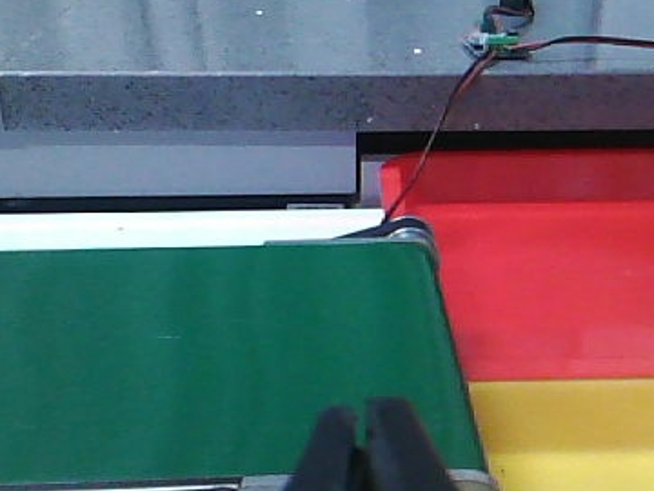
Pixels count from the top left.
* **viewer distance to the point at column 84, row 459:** 11 in.
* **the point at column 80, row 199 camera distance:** 24 in.
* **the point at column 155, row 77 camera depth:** 22 in.
